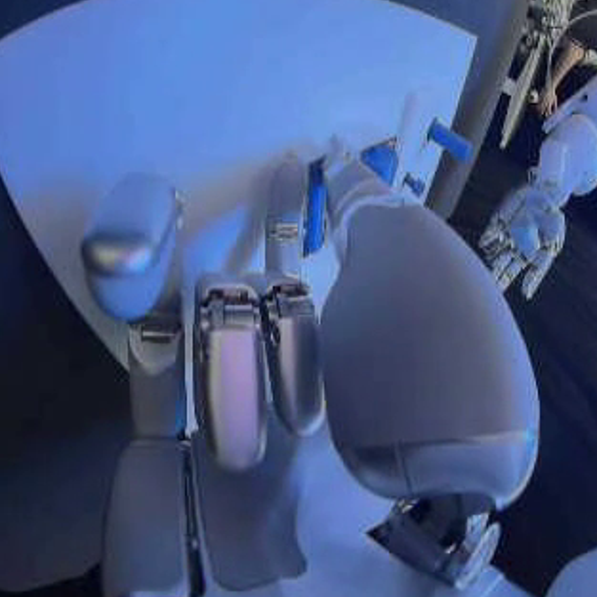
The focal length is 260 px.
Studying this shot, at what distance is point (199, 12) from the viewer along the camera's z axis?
61mm

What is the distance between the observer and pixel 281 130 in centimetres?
11.5

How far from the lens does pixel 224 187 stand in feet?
0.367

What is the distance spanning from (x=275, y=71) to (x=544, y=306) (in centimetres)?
151.3

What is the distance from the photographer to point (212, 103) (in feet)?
0.280

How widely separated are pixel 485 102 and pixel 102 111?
22.93 inches

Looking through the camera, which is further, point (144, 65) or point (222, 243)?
point (222, 243)

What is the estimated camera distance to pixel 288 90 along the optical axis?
10.4 cm

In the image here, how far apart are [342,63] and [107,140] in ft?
0.384

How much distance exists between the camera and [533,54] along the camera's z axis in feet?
2.341

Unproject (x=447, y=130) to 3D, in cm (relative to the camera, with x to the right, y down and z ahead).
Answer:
(14.5, -12.8, 20.0)

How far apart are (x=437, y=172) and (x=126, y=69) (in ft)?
1.371

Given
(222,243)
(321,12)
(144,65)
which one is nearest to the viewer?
(144,65)

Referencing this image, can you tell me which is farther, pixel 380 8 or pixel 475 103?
pixel 475 103

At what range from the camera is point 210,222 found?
0.384 feet

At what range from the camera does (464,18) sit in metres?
0.158

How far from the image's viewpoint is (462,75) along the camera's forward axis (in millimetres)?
222

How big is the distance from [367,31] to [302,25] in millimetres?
50

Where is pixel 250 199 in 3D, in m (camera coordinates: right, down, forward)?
(-0.025, -0.040, 0.127)

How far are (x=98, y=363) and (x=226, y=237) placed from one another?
0.088 metres

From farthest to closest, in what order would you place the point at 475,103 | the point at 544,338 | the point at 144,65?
the point at 544,338, the point at 475,103, the point at 144,65

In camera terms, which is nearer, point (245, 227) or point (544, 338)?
point (245, 227)

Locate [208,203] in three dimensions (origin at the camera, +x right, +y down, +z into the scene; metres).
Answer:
(-0.042, -0.034, 0.111)
